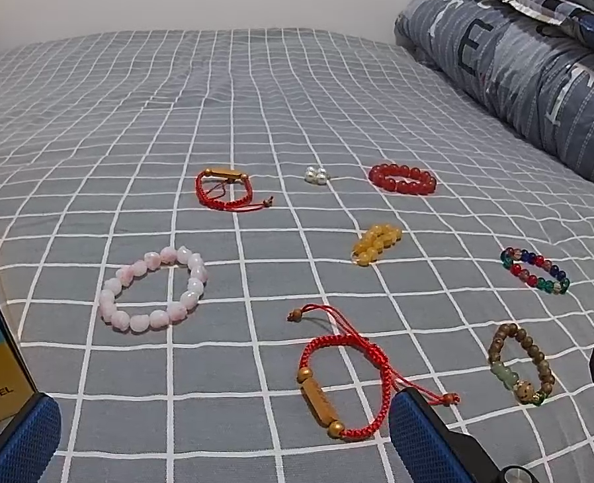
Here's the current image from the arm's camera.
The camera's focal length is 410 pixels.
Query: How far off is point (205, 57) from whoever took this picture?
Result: 95.9 cm
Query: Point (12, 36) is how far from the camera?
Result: 97.3 cm
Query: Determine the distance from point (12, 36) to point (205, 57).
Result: 70.4 cm
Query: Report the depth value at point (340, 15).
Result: 117.8 cm
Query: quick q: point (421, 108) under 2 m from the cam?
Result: Yes
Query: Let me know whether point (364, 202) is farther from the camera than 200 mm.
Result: Yes
